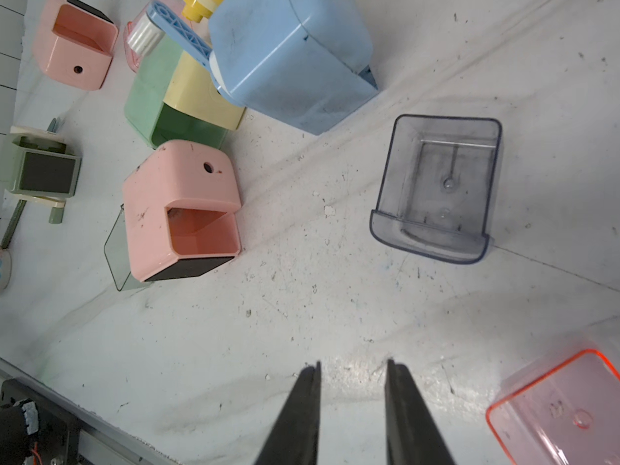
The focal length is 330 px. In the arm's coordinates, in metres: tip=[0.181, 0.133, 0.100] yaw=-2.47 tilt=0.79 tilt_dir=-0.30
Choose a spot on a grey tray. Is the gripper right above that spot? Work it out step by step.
Grey tray: pixel (440, 188)
Going straight down, the gripper lands at: (440, 324)
Offset right in the picture ≈ 0.003 m
Offset up in the picture ≈ 0.067 m
Picture right, in the arm's axes = (cos(yaw), sin(yaw)) = (cos(-2.47), sin(-2.47)) = (-0.783, -0.622)
Picture up, in the arm's axes = (-sin(yaw), cos(yaw)) = (0.622, -0.783)
Move = offset right × picture right + offset up × picture up = 0.003 × (-0.783, -0.622) + 0.067 × (0.622, -0.783) = (0.039, -0.054) m
Goal = tip + move = (0.181, 0.133) + (0.039, -0.054) = (0.220, 0.079) m
Distance to move = √(0.039² + (-0.054)²) = 0.067 m
Lined up (within 0.02 m)? 0.067 ≥ 0.02, so no
